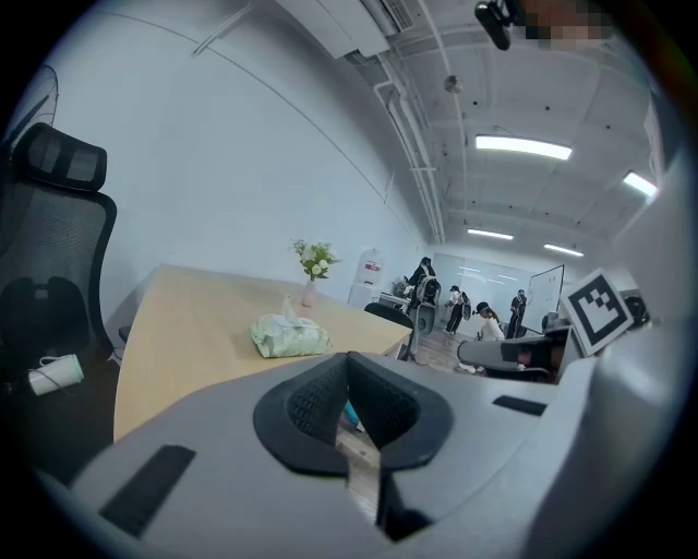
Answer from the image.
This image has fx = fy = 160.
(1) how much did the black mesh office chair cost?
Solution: i can't tell the chair's price from a photo.
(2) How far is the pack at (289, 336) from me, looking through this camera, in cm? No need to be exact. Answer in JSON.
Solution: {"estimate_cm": 32}
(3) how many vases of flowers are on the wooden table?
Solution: there's one vase of flowers on the table.
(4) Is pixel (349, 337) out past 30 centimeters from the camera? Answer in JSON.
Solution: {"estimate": true}
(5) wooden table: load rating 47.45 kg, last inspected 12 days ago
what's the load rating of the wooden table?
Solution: the wooden table's load rating is 47.45 kg.
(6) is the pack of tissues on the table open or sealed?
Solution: open, with a tissue sticking out
